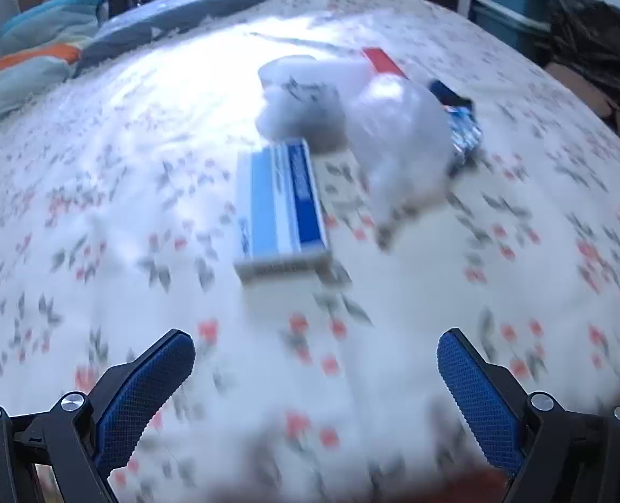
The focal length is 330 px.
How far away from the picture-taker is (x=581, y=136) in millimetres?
322

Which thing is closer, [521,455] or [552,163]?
[521,455]

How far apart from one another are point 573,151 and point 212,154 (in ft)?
1.41

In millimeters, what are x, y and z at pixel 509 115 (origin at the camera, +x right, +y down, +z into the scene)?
(256, -172, 344)

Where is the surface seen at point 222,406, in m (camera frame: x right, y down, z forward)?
(-0.052, 0.094, 0.181)

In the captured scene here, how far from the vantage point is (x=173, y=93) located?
18.08 inches

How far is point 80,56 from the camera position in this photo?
0.68 m

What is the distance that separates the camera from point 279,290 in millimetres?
228

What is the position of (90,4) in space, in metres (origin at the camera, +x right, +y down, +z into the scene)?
(-0.825, -0.927, 0.777)

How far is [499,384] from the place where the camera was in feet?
0.24

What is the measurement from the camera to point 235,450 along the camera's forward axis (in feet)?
0.54

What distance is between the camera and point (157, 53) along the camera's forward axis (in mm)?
638

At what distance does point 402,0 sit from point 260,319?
872 mm

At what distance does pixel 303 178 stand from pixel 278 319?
116 mm

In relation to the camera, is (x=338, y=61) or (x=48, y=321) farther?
(x=338, y=61)

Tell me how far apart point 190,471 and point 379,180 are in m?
0.22

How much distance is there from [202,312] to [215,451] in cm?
9.6

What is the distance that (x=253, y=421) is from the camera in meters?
0.17

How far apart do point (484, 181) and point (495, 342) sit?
158mm

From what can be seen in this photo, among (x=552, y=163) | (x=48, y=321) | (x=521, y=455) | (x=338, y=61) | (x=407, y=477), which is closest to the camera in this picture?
(x=521, y=455)

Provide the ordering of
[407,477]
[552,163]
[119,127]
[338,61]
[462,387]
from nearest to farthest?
[462,387] → [407,477] → [552,163] → [338,61] → [119,127]

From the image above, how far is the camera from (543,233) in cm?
23.4
